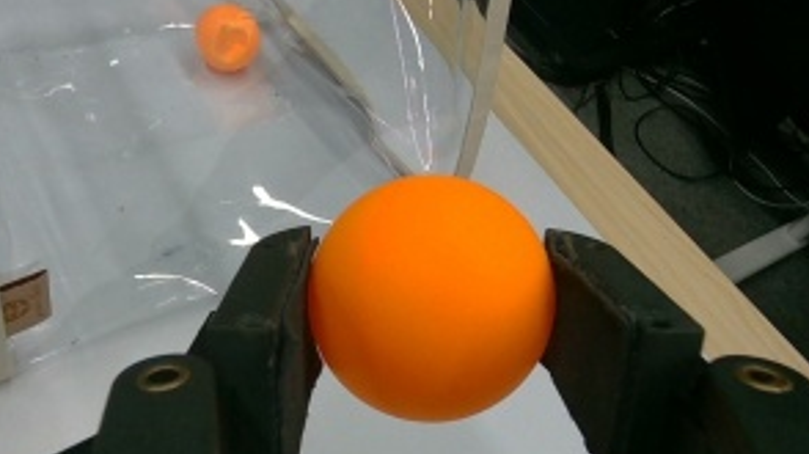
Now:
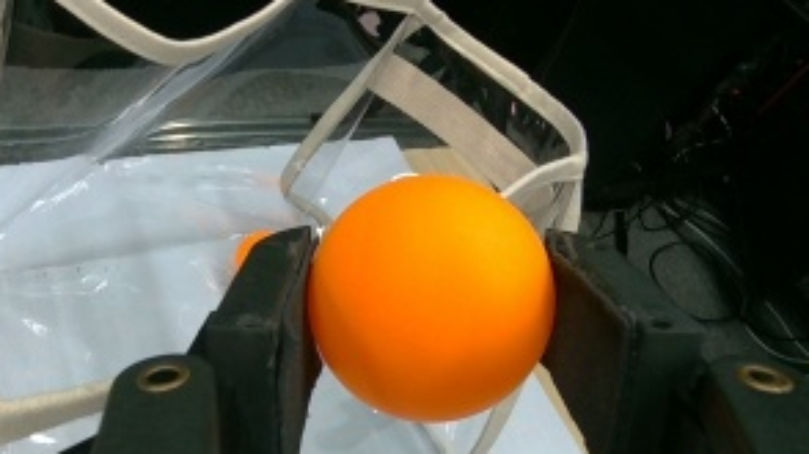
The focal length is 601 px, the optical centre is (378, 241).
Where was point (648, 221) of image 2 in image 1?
[629, 90]
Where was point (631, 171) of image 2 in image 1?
[607, 40]
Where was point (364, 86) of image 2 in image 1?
out of view
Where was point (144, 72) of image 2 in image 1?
out of view
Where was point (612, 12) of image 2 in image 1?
out of view
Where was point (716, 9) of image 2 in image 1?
out of view
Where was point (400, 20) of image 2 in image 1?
out of view
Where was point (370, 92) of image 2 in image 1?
out of view
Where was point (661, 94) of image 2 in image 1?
out of view
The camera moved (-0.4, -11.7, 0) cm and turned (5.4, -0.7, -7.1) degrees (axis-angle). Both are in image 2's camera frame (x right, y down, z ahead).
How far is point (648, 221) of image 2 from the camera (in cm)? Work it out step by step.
Same point in image 1: (629, 90)
Lens distortion: small
Corrected for the turn = (629, 90) rotated by (-5.4, 0.7, 7.1) degrees = (647, 180)
Parallax in y = 180 - 221 = -41 px
Pixels from centre = 180 - 241 = -61 px
Depth = (focal length * move down - pixels from centre * move ahead) / parallax = (601 * (-11.7) - (-61) * 0) / (-41) = (-7031.7 - 0) / (-41) = -7031.7 / (-41) = 171.5 cm
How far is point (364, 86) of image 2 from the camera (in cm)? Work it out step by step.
Same point in image 1: out of view, so can't triangulate
Estimated depth ~ 35.0 cm
